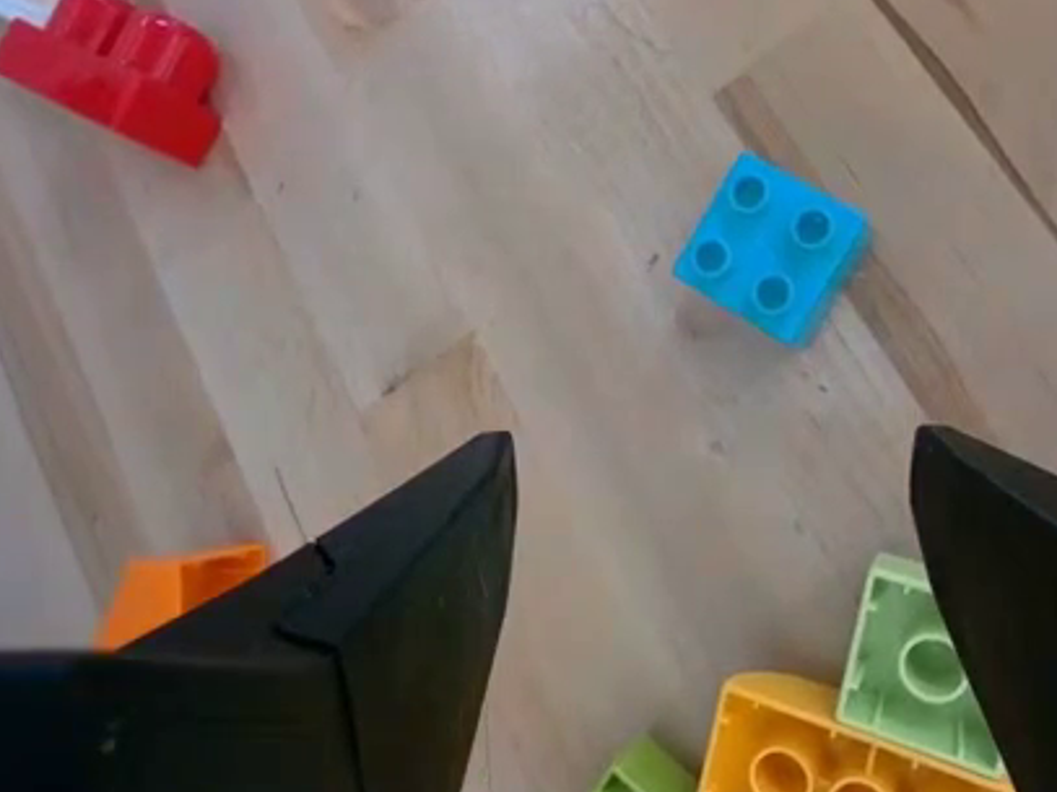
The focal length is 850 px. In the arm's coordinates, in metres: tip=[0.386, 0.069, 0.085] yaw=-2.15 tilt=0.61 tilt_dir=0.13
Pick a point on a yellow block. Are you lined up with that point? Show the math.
Yellow block: pixel (824, 741)
Going straight down, the gripper lands at: (861, 449)
Gap right in the picture ≈ -0.005 m
Gap up in the picture ≈ -0.058 m
Picture right, in the arm's axes = (cos(yaw), sin(yaw)) = (cos(-2.15), sin(-2.15)) = (-0.547, -0.837)
Picture up, in the arm's axes = (-sin(yaw), cos(yaw)) = (0.837, -0.547)
Move = gap right * picture right + gap up * picture up = -0.005 * (-0.547, -0.837) + (-0.058) * (0.837, -0.547) = (-0.046, 0.036) m
Goal = tip + move = (0.386, 0.069) + (-0.046, 0.036) = (0.340, 0.105) m
Distance to move = sqrt((-0.046)^2 + 0.036^2) = 0.058 m
Lined up (within 0.02 m)? 0.058 >= 0.02, so no
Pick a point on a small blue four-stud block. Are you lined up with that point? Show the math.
Small blue four-stud block: pixel (770, 253)
Going straight down, the gripper lands at: (861, 449)
Gap right in the picture ≈ -0.015 m
Gap up in the picture ≈ 0.043 m
Picture right, in the arm's axes = (cos(yaw), sin(yaw)) = (cos(-2.15), sin(-2.15)) = (-0.547, -0.837)
Picture up, in the arm's axes = (-sin(yaw), cos(yaw)) = (0.837, -0.547)
Move = gap right * picture right + gap up * picture up = -0.015 * (-0.547, -0.837) + 0.043 * (0.837, -0.547) = (0.044, -0.011) m
Goal = tip + move = (0.386, 0.069) + (0.044, -0.011) = (0.430, 0.058) m
Distance to move = sqrt(0.044^2 + (-0.011)^2) = 0.045 m
Lined up (within 0.02 m)? 0.045 >= 0.02, so no
